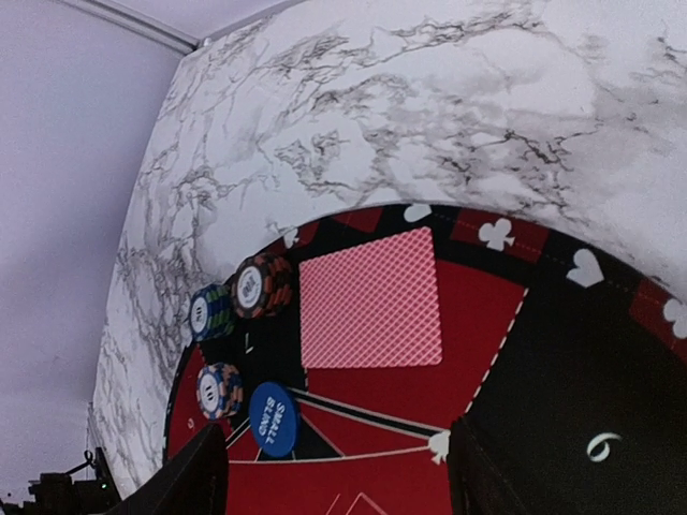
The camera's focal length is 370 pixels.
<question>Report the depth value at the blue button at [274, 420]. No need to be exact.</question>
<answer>21 centimeters</answer>
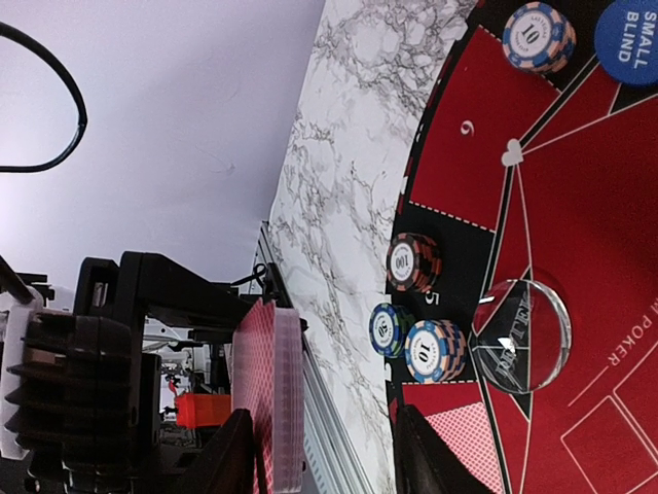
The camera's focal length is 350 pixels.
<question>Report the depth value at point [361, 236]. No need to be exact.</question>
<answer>34 centimeters</answer>
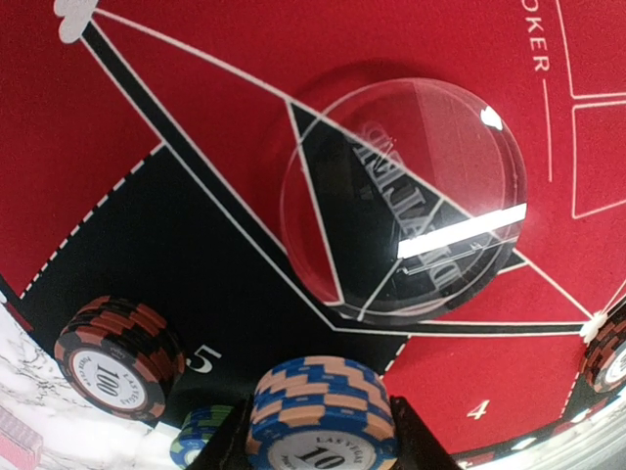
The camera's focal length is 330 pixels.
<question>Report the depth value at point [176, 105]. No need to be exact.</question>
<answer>7 centimeters</answer>
